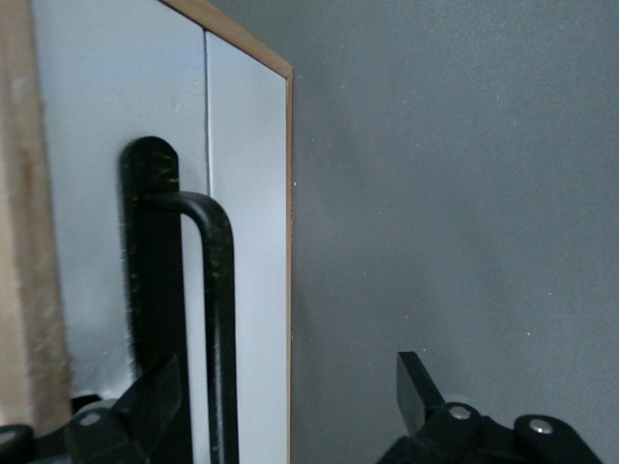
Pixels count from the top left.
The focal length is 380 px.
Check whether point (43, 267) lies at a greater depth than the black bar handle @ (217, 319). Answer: no
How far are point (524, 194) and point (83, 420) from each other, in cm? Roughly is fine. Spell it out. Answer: twenty-six centimetres
